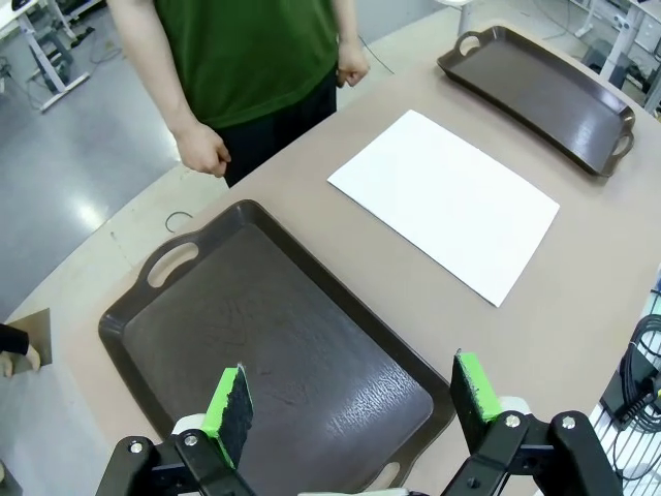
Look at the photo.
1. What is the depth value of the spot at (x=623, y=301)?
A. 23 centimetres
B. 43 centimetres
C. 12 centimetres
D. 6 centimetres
B. 43 centimetres
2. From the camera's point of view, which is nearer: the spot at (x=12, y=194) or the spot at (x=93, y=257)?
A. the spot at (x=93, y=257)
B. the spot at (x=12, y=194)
A. the spot at (x=93, y=257)
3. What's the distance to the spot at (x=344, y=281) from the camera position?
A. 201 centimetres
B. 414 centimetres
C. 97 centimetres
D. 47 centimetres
D. 47 centimetres
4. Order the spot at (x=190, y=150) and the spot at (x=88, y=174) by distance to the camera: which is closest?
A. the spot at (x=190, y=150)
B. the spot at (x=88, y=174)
A. the spot at (x=190, y=150)
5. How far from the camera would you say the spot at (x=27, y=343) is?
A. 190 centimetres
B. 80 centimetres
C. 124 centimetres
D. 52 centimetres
C. 124 centimetres
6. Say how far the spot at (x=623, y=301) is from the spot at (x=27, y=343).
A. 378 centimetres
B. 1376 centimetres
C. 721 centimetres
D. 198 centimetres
D. 198 centimetres
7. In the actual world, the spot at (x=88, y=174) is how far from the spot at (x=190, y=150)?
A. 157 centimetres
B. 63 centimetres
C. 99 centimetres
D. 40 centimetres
A. 157 centimetres
